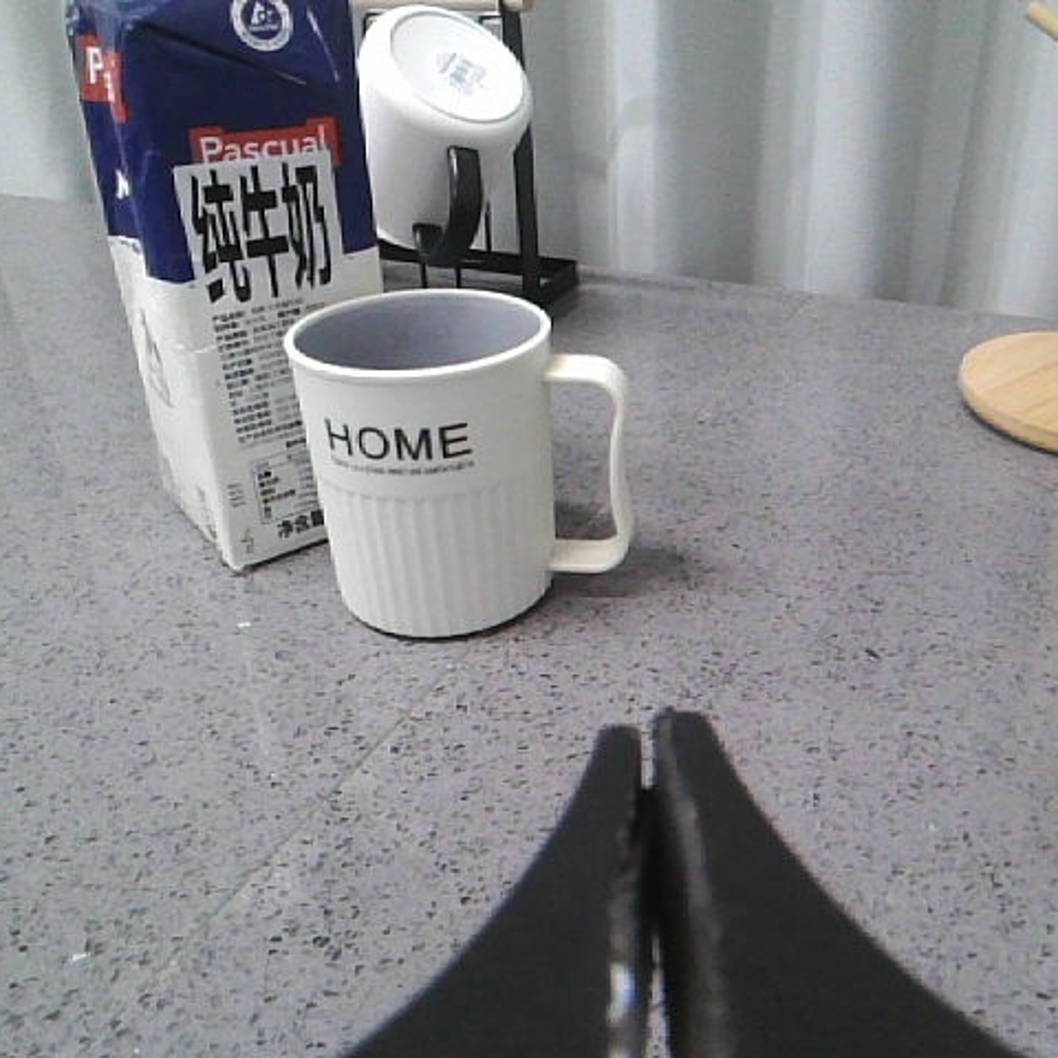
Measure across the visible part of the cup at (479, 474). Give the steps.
Actual span: about 11.6 cm
Opposite edges: (439, 289), (511, 616)
Span in pixels = sqrt((511 - 439)^2 + (616 - 289)^2) = 335 px
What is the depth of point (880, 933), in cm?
26.0
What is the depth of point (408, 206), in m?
0.559
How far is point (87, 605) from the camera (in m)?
0.381
